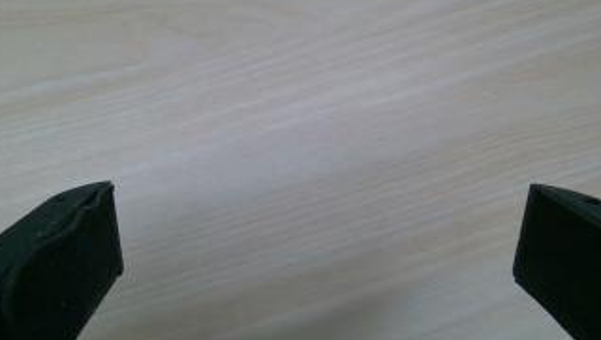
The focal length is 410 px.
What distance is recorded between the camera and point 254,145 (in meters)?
0.148

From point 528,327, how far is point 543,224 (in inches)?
2.82

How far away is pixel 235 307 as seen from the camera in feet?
0.409

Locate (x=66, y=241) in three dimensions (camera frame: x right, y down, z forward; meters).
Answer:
(-0.039, 0.012, 0.066)

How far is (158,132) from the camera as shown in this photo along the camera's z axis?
145mm

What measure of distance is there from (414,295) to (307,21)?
0.117 m

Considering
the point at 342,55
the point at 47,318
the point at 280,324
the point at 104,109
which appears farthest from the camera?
the point at 342,55

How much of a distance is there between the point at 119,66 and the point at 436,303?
142mm

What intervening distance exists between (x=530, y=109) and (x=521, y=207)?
0.145ft

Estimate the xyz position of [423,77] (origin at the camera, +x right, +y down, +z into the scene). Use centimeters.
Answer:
(5.0, -3.8, 17.0)

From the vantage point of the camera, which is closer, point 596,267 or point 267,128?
point 596,267

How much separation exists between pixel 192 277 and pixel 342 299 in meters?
0.048

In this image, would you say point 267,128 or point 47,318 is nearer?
point 47,318

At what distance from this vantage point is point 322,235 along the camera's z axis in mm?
137

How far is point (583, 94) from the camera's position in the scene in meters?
0.176

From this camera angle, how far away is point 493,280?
13.8 centimetres

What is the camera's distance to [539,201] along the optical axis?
8.0 cm

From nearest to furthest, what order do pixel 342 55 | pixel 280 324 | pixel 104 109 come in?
pixel 280 324 < pixel 104 109 < pixel 342 55

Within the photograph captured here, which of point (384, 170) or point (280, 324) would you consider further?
point (384, 170)

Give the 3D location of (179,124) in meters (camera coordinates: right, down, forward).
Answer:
(-0.044, -0.016, 0.147)

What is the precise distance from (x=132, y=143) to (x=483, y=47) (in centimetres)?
15.0

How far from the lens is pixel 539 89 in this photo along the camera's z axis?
174mm

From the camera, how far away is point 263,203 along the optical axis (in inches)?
5.48
